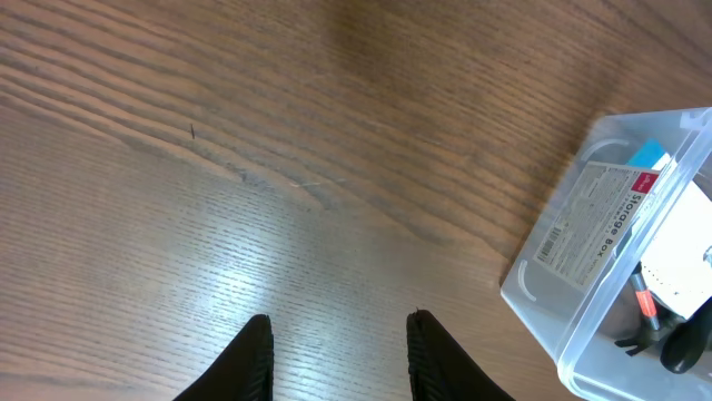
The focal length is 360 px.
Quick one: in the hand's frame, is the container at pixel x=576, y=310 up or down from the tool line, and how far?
Down: 0.076 metres
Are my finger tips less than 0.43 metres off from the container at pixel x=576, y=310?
Yes
